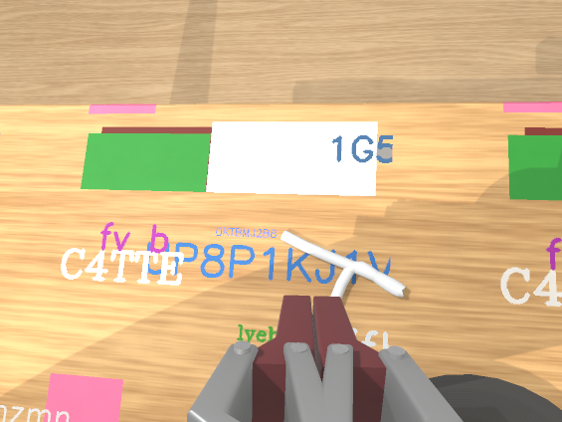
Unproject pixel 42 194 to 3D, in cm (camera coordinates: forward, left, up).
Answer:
(32.2, 16.3, 1.1)

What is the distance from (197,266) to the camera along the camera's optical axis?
0.295 meters

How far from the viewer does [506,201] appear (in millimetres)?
278

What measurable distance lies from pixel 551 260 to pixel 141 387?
0.252m

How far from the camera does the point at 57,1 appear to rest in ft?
4.073

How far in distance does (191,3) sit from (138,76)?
8.81 inches

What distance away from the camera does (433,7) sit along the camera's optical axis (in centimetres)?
108.8

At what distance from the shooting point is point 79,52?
1196 millimetres

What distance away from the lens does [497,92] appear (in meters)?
1.021

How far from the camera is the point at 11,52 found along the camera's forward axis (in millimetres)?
1226

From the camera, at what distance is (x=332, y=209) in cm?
29.1

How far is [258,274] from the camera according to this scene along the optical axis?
0.288 metres

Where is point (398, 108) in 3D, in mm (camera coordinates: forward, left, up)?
(300, -74, 64)

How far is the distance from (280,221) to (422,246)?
0.087 metres

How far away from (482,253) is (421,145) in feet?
0.244

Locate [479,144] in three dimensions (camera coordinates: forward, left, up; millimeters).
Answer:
(288, -121, 40)

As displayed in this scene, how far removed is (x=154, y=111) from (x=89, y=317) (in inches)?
5.63
